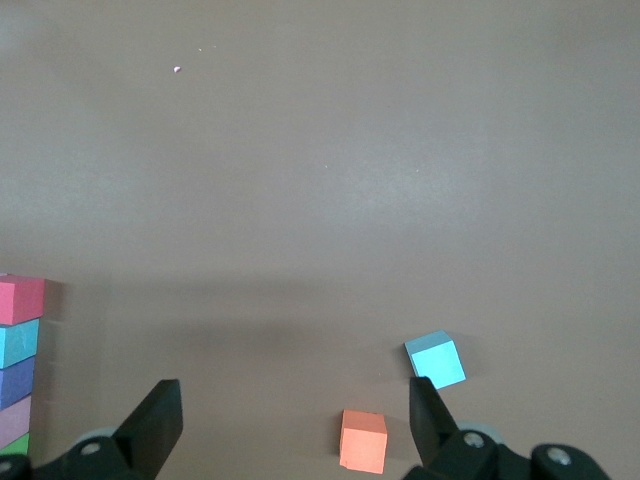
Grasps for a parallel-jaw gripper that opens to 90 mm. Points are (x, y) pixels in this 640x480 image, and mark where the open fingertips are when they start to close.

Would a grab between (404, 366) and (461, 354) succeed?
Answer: Yes

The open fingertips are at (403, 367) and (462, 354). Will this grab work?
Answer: Yes

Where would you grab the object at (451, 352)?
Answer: [[429, 380], [445, 330]]

